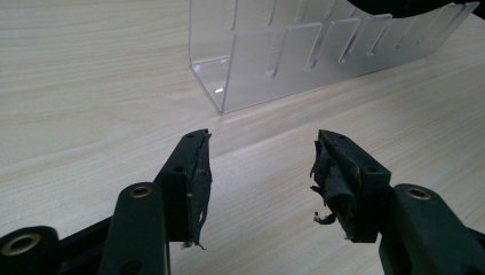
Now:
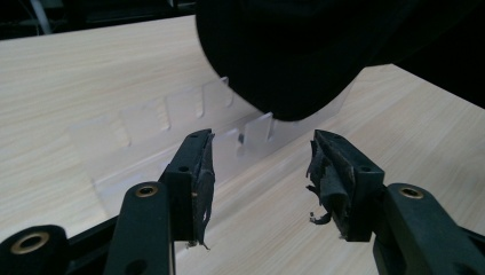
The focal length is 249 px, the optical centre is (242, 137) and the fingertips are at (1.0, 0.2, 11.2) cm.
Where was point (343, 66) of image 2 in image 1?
out of view
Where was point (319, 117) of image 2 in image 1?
[406, 56]
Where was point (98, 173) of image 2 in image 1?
[196, 56]
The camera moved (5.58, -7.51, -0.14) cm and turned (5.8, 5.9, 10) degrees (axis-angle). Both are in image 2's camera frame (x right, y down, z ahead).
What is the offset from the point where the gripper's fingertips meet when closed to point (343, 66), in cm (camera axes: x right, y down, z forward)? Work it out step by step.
Same point in image 1: out of view, so can't triangulate
Depth by eye ≈ 16.1 cm
Right of the camera = (x − centre x) × depth / focal length = (343 − 242) × 16.1 / 249 = 6.5 cm
Down from the camera = (y − centre y) × depth / focal length = (66 − 137) × 16.1 / 249 = -4.6 cm
Offset = (right, down, depth) − fingertips = (6.5, -4.6, 16.1) − (1.0, 0.2, 11.2) = (5.5, -4.8, 4.9) cm
Would closing now pinch that exact spot? no
